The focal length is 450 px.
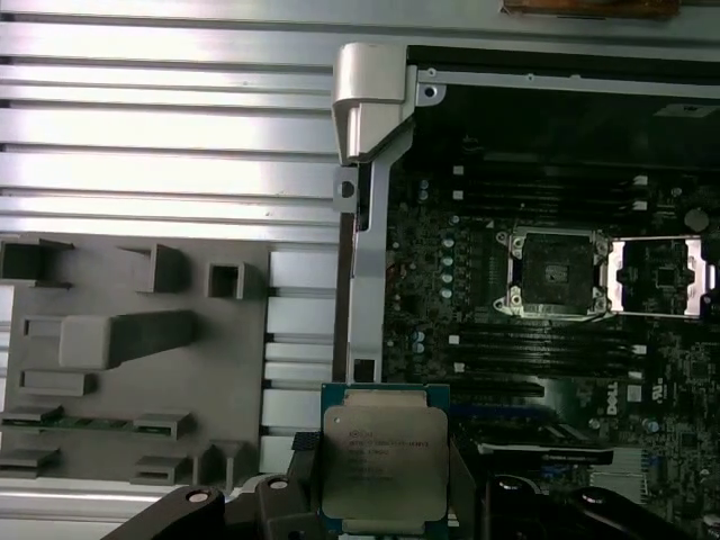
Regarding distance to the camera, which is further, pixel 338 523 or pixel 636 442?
pixel 636 442

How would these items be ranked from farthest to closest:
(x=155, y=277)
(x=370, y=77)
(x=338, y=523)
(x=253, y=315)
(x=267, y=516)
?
(x=253, y=315) → (x=155, y=277) → (x=370, y=77) → (x=338, y=523) → (x=267, y=516)

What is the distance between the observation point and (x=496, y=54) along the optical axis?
223mm

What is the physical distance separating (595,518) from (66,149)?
463 mm

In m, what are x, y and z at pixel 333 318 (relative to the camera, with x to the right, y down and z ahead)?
(-0.021, 0.038, 0.387)

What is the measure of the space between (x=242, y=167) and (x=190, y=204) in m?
0.06

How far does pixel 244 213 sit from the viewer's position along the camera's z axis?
392 millimetres

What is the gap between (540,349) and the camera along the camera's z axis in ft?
1.19

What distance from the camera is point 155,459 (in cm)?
36.6

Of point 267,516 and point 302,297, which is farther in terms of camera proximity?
point 302,297

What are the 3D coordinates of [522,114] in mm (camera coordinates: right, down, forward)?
(98, -96, 265)

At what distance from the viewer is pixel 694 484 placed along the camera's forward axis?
0.36 metres

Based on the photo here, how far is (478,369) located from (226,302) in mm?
218

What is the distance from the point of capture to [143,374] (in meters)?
0.38

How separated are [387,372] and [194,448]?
176 millimetres

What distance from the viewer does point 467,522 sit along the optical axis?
4.68 inches

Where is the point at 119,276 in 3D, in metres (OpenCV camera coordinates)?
(-0.205, 0.001, 0.383)

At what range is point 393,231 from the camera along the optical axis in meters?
0.37

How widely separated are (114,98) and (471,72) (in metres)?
0.33

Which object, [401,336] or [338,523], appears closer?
[338,523]

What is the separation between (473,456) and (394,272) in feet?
0.79

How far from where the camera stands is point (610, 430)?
0.36 meters

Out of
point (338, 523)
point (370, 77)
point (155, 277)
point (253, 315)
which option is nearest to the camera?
point (338, 523)
